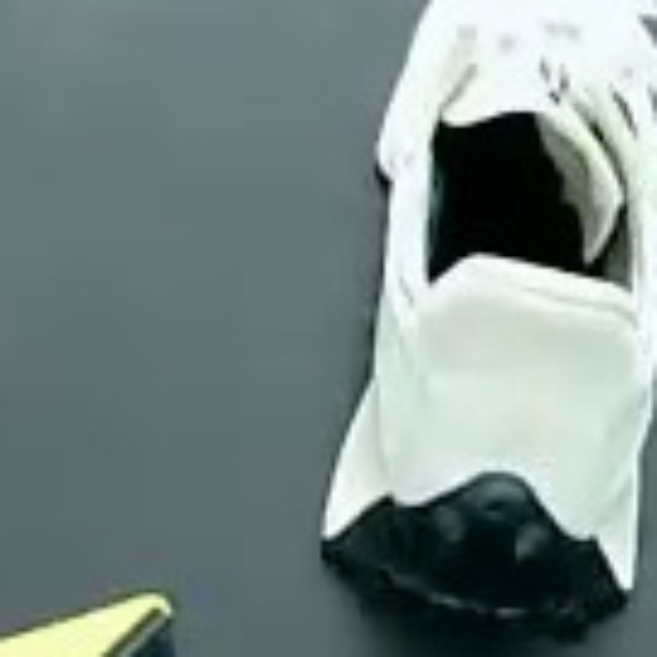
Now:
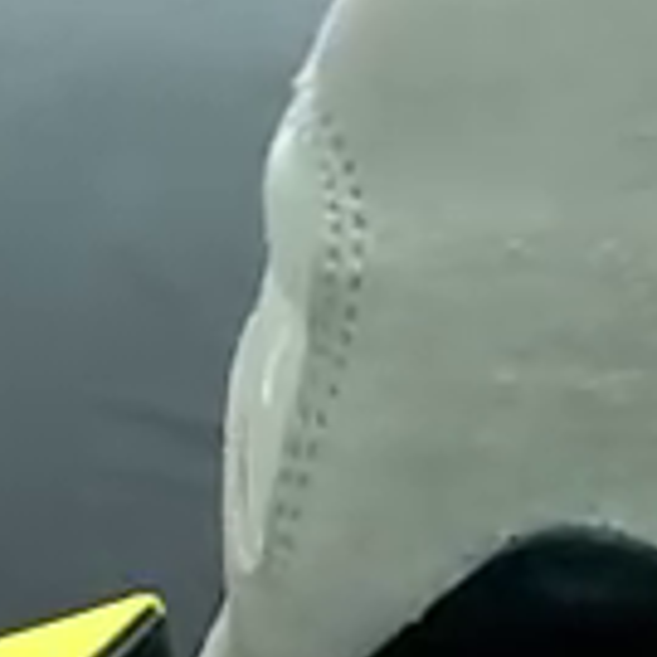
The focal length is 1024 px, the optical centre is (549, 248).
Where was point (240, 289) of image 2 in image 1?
[328, 200]
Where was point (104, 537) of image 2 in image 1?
[286, 391]
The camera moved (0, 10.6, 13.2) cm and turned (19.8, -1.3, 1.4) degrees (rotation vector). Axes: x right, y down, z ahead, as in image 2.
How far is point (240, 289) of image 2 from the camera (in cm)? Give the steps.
Match in image 1: (328, 200)
Lens distortion: too large to triangulate
Depth by eye ≈ 24.0 cm
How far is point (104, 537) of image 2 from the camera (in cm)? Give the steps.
Match in image 1: (286, 391)
Lens distortion: too large to triangulate
Depth by eye ≈ 15.7 cm
